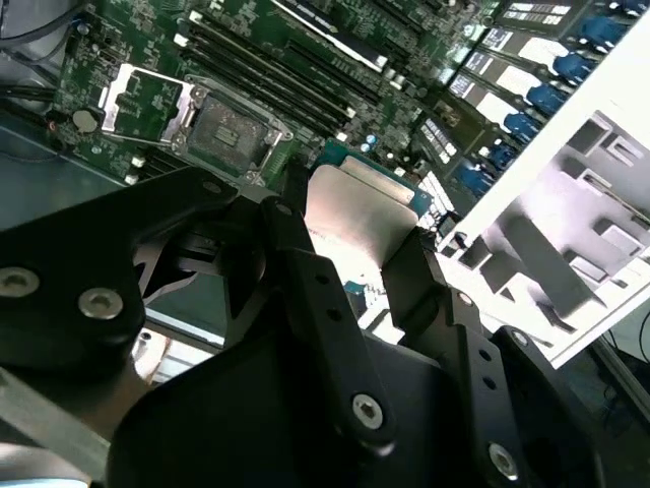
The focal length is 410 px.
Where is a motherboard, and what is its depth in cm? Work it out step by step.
Position in the image: (236, 88)
Edge pixels: (56, 94), (440, 94)
Size in the image = 440 − 56 = 384 px
Physical size ≈ 33.2 cm
Depth = focal length × physical size / size in the image = 410 × 33.2 / 384 = 35.4 cm
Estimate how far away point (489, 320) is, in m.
0.521
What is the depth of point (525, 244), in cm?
40.8
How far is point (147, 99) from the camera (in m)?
0.348
